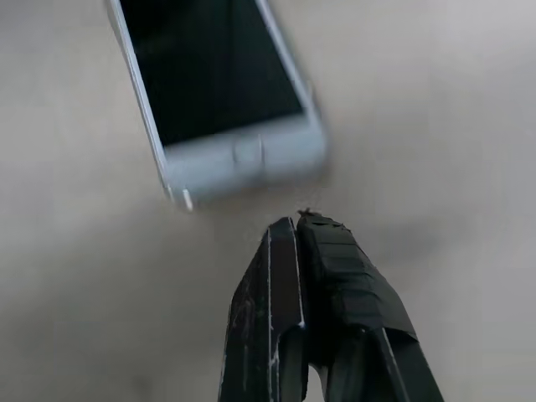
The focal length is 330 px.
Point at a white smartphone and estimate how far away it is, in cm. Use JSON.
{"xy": [233, 125], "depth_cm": 12.5}
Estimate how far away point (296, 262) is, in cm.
6.9
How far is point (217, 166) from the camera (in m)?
0.12
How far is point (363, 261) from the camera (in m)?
0.07
